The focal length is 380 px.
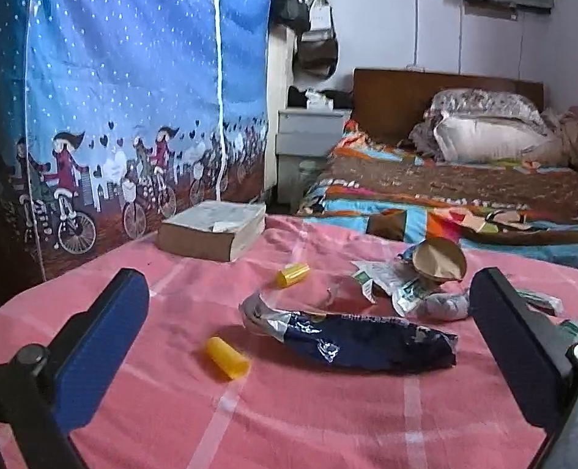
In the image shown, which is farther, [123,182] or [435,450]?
[123,182]

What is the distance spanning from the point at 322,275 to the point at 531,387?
294mm

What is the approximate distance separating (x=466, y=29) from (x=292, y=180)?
167.3 cm

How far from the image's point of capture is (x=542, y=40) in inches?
79.81

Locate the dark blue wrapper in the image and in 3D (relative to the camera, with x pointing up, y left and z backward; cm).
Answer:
[361,342], at (-7.3, -4.7, -24.2)

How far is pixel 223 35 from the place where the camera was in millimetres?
1212

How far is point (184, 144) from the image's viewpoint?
1.078 metres

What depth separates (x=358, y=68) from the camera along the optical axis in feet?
7.921

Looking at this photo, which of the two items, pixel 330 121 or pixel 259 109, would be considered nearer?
pixel 259 109

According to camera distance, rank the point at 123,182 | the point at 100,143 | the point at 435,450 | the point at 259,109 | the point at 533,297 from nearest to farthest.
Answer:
1. the point at 435,450
2. the point at 533,297
3. the point at 100,143
4. the point at 123,182
5. the point at 259,109

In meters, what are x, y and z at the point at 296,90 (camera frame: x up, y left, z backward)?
(0.964, -0.046, -2.394)

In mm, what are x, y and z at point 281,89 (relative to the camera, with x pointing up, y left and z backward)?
(904, 50, -2237)

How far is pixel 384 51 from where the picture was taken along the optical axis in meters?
2.385

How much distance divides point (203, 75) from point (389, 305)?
3.458 ft

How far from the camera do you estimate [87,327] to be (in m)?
0.080

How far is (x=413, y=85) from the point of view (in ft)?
7.532

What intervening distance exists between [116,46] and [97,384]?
0.865 m

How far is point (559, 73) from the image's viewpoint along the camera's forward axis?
75.72 inches
